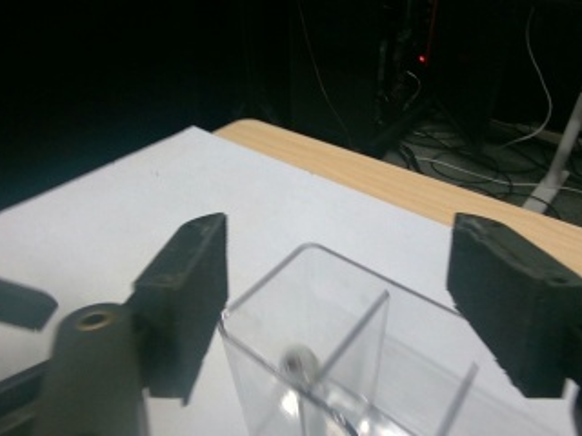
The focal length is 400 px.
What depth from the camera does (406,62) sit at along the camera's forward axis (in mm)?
1898

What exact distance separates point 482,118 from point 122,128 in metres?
1.262

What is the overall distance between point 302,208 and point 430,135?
5.127ft

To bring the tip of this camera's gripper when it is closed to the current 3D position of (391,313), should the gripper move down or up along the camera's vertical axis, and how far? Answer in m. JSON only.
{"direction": "down", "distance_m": 0.033}

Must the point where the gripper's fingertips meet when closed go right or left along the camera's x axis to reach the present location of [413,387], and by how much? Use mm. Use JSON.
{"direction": "right", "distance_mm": 47}

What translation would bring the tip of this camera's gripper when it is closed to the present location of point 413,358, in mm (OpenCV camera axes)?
(43, 55, 64)

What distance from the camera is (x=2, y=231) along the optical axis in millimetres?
366

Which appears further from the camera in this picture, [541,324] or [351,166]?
[351,166]

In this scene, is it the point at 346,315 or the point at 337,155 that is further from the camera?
the point at 337,155

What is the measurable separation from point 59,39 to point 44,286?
83.9 cm

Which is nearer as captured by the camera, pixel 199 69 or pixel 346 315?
pixel 346 315

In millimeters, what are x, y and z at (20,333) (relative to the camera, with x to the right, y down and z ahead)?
(-187, 80, 277)

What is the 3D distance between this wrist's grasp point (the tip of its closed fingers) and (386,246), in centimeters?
23.0

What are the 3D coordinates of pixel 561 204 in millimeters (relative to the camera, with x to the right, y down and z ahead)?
(941, -47, 1339)

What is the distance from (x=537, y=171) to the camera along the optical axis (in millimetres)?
1497

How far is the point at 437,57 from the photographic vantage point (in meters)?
1.894

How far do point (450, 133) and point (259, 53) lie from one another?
95.8 cm

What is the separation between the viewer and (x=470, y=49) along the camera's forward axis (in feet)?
5.103

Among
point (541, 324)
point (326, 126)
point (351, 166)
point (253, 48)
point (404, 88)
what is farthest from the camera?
point (404, 88)

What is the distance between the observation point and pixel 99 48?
39.79 inches

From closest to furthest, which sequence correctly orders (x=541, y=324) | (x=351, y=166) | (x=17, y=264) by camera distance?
1. (x=541, y=324)
2. (x=17, y=264)
3. (x=351, y=166)

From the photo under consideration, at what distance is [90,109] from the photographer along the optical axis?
1.039 m

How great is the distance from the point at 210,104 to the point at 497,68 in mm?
1028

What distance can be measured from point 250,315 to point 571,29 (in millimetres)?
1896

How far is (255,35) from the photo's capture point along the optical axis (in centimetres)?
128.5

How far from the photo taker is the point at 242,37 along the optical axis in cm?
123.5

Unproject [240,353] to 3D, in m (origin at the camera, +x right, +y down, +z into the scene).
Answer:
(-0.019, 0.052, 0.152)
